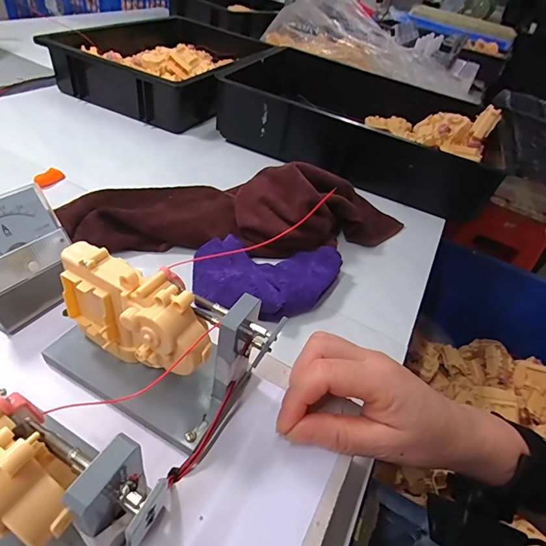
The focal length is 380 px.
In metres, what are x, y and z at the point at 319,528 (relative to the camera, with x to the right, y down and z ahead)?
(0.025, 0.139, 0.206)

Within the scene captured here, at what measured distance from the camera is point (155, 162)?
0.61 meters

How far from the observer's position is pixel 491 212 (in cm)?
132.7

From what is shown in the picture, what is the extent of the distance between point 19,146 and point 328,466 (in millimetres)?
621

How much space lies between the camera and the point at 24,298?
26.0 cm

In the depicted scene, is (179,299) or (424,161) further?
(424,161)

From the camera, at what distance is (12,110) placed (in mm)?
653

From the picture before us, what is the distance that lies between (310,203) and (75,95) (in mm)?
562

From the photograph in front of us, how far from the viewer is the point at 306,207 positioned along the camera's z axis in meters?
0.45

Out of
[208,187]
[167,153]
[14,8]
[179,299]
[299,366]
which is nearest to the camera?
[179,299]

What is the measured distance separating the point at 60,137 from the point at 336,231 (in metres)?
0.47

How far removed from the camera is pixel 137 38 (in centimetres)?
94.7

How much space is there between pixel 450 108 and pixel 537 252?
0.85m

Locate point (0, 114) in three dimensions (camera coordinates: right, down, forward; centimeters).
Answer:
(-45.6, -26.5, 63.5)

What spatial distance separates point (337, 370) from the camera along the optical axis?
0.23m

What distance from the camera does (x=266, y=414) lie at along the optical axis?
0.822ft

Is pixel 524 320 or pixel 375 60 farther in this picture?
pixel 375 60

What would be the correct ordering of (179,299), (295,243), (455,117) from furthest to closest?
(455,117) > (295,243) > (179,299)

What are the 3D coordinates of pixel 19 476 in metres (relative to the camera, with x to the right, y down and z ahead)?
(-0.091, 0.074, 0.137)

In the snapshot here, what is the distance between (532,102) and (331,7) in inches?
69.12

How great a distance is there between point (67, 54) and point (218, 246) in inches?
20.45

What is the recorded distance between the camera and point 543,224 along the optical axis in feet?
4.30

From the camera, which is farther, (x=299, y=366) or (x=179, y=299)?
(x=299, y=366)
